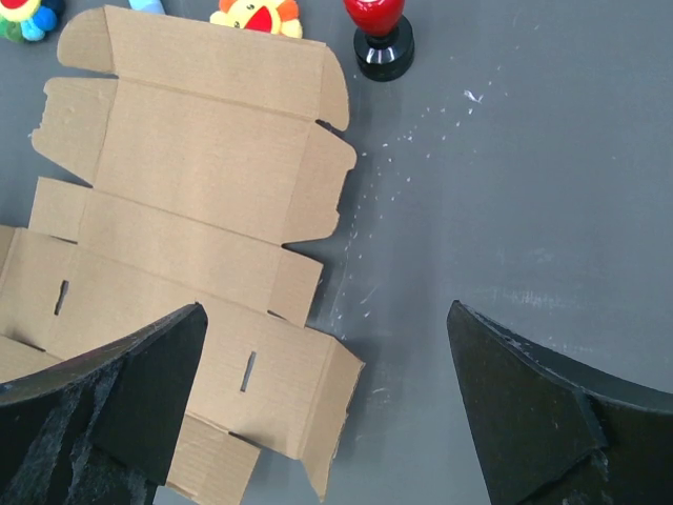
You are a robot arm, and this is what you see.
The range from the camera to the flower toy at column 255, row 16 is 29.8 centimeters.
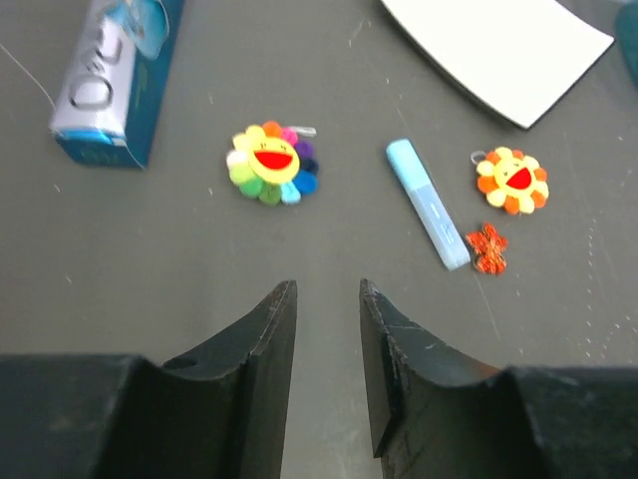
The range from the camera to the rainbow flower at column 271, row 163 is 29.6 centimeters.
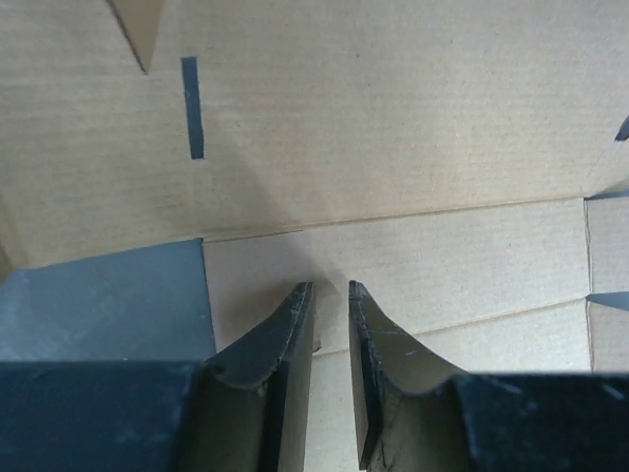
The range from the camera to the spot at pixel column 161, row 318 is 14.0 centimeters.
